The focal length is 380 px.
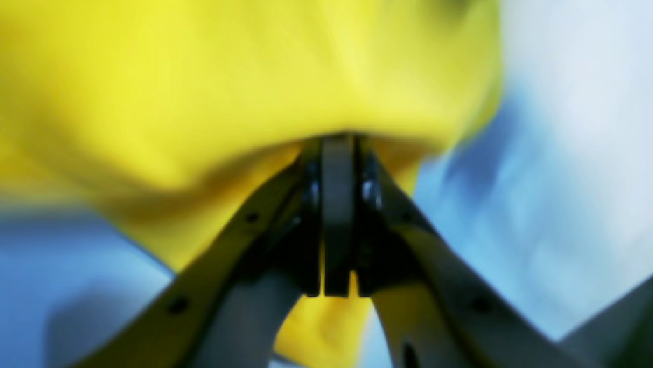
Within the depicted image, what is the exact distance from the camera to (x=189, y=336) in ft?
0.19

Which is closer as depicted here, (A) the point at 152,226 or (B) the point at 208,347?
(B) the point at 208,347

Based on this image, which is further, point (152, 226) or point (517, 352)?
point (152, 226)

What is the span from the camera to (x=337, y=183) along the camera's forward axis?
9.9cm

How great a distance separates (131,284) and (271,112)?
0.257 ft

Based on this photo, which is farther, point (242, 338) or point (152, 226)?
point (152, 226)

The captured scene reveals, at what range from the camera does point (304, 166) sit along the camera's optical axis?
0.336ft

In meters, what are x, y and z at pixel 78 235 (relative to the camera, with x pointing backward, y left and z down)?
(-0.131, 0.085, 0.018)

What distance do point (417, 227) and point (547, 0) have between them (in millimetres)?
155

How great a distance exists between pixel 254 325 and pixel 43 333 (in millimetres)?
98

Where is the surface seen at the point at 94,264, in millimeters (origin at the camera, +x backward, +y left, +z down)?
(-133, 80, 28)

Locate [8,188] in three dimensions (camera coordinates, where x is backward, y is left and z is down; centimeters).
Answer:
(-12.5, 10.4, 0.2)

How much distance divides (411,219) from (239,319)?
1.63 inches

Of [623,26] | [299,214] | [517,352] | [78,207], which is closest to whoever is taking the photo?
[517,352]

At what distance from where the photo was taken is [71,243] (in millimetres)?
131

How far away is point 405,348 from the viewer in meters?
0.08

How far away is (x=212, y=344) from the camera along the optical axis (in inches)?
2.40

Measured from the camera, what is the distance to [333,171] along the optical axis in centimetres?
10.0

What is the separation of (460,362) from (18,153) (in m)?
0.14

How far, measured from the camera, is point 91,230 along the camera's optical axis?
0.434 ft

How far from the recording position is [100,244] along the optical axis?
133 mm

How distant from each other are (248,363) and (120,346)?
29 mm

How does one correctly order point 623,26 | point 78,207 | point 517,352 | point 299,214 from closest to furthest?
point 517,352
point 299,214
point 78,207
point 623,26
